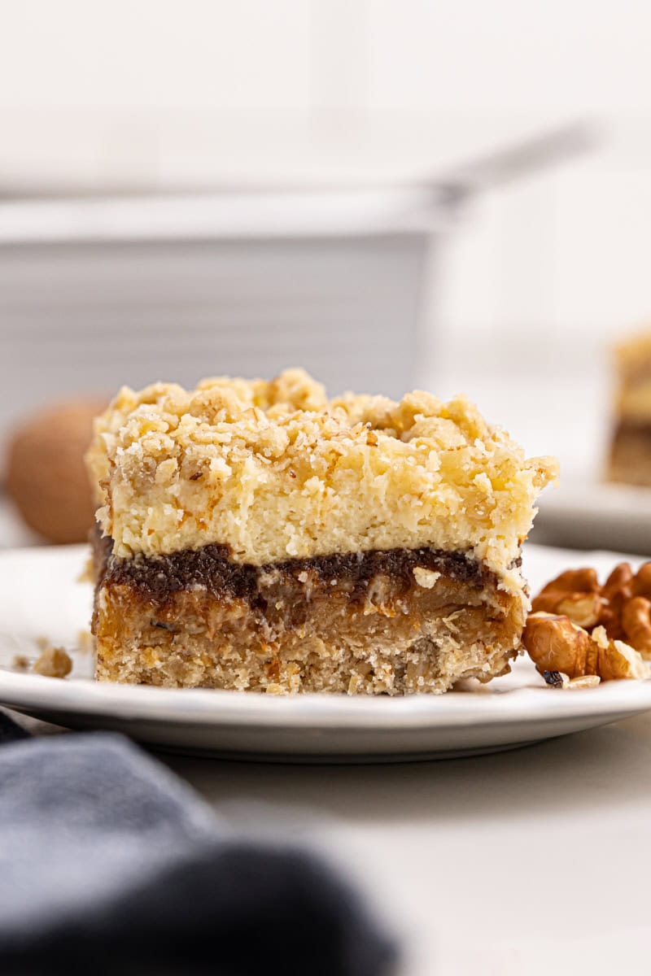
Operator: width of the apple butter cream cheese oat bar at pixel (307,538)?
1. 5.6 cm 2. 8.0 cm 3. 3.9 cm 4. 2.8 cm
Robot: 1. 5.6 cm
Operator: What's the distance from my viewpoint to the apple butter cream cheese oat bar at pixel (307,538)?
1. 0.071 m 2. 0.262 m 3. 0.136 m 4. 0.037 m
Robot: 2. 0.262 m
